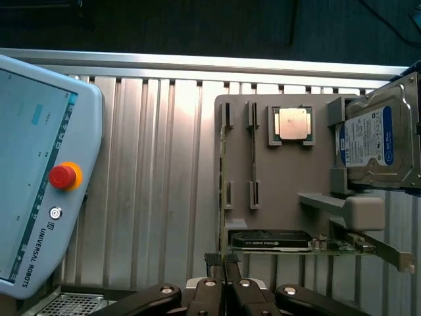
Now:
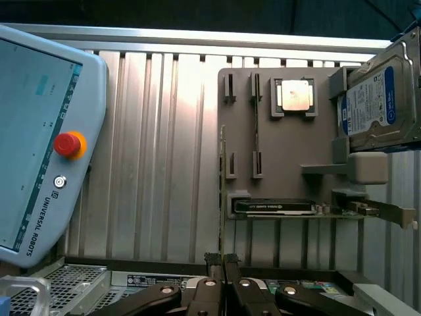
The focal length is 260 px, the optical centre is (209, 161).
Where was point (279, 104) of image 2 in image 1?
[276, 132]
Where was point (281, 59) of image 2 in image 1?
[279, 85]
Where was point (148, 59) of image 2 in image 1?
[144, 84]
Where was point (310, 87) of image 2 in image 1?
[308, 115]
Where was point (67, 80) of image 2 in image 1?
[62, 109]
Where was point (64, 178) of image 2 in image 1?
[60, 209]
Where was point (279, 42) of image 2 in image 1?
[277, 67]
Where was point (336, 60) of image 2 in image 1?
[334, 86]
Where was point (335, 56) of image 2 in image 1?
[333, 81]
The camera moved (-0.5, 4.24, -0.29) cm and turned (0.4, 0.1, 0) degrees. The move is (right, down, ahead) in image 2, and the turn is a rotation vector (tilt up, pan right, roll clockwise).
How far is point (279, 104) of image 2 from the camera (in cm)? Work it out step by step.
In image 1: (276, 132)
Lens distortion: small
With the camera's turn undone = (276, 132) rotated by (-0.4, -0.1, 0) degrees = (275, 134)
Parallax in y = 134 - 104 = 30 px
Pixels from centre = 134 - 161 = -27 px
Depth = (focal length × move down - pixels from centre × move ahead) / parallax = (260 × 4.24 - (-27) × (-0.29)) / 30 = (1102.4 - 7.83) / 30 = 1094.57 / 30 = 36.5 cm
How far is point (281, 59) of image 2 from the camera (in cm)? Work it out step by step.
In image 1: (279, 85)
Lens distortion: small
With the camera's turn undone = (279, 85) rotated by (-0.4, -0.1, 0) degrees = (278, 87)
Parallax in y = 87 - 59 = 28 px
Pixels from centre = 87 - 161 = -74 px
Depth = (focal length × move down - pixels from centre × move ahead) / parallax = (260 × 4.24 - (-74) × (-0.29)) / 28 = (1102.4 - 21.46) / 28 = 1080.94 / 28 = 38.6 cm
